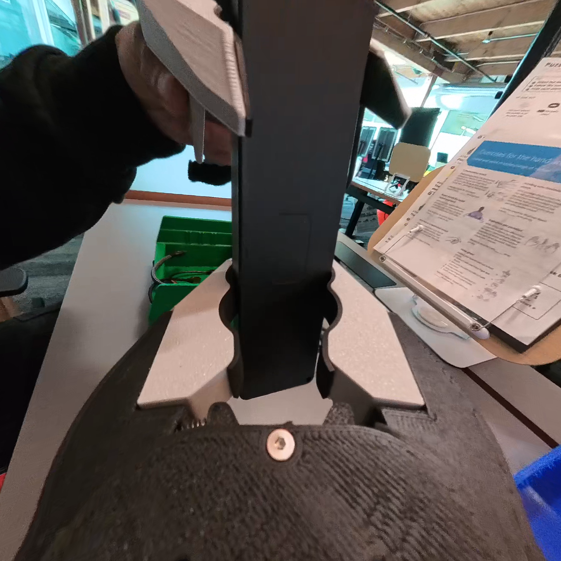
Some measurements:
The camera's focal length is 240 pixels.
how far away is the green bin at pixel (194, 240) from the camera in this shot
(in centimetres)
46.0 cm
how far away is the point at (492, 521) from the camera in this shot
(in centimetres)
4.3 cm
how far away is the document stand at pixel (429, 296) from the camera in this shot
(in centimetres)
38.9 cm
